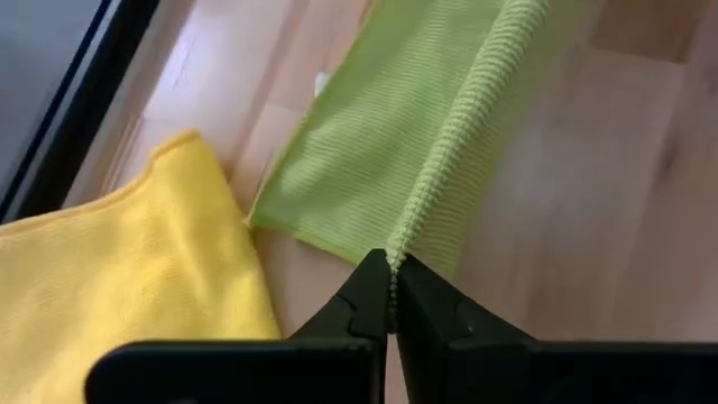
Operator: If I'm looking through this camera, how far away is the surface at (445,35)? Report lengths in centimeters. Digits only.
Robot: 16.2
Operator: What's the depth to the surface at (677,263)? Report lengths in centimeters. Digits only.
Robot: 13.7
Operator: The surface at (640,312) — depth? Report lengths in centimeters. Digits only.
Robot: 13.6
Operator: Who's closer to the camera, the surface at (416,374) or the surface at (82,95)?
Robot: surface at (416,374)
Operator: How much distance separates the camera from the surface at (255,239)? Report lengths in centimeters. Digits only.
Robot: 17.1
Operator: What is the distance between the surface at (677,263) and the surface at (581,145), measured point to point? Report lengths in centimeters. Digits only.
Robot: 5.7
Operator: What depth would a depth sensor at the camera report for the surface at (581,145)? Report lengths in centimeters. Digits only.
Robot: 15.1
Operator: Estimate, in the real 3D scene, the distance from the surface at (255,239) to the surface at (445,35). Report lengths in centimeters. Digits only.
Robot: 12.8
